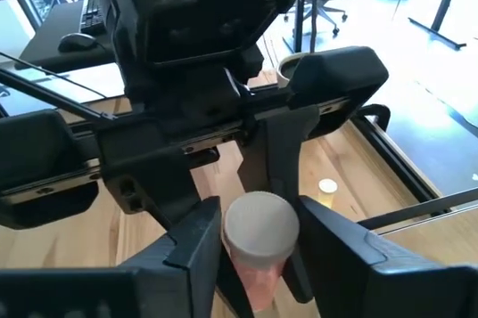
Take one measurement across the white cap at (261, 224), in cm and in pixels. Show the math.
Actual span ≈ 2.7 cm
Edge pixels: (261, 191), (261, 268)
Span in pixels = 268 − 191 = 77 px
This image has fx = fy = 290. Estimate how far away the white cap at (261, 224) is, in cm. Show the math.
Depth = focal length × actual span / span in pixels = 290 × 2.7 / 77 = 10.2 cm
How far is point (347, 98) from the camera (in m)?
0.147
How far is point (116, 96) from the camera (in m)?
0.769
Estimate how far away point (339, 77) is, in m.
0.140
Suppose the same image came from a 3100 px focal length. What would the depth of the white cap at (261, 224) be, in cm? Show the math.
Depth = focal length × actual span / span in pixels = 3100 × 2.7 / 77 = 108.7 cm
